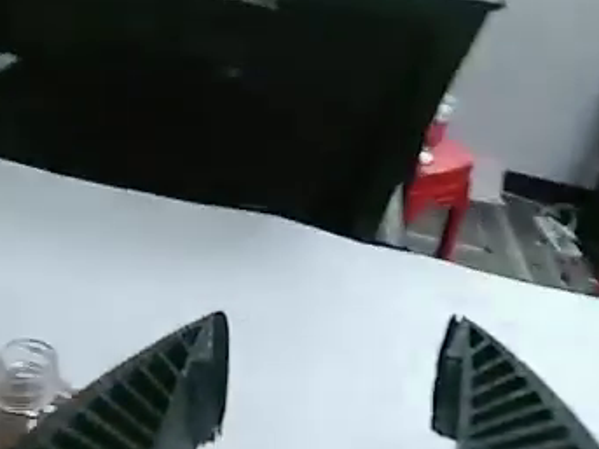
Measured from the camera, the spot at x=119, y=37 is 0.600 m away.
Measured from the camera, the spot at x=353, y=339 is 0.468 m away.
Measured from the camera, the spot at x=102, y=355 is 0.405 m away.
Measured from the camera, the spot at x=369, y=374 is 0.445 m away.
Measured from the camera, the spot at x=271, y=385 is 0.419 m away.
